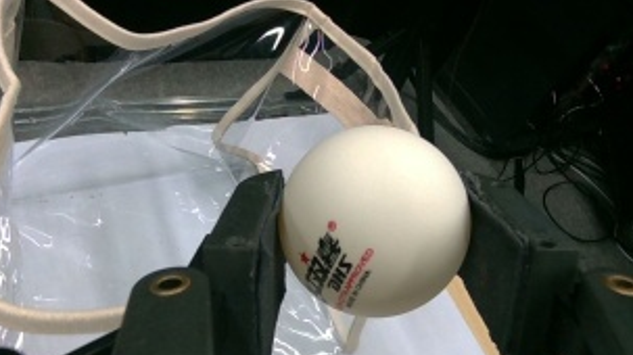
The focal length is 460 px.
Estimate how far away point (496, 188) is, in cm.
9.3
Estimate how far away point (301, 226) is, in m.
0.09
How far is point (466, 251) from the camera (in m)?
0.09
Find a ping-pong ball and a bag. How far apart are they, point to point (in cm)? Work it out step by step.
Ping-pong ball: at (374, 203), depth ≈ 8.2 cm
Bag: at (132, 120), depth ≈ 39.2 cm
Offset in the image plane ≈ 19.0 cm
Depth offset = 39.2 - 8.2 = 31.0 cm
Total distance = √(offset in the image plane² + depth offset²) = √(19.0² + 31.0²) = 36.4 cm
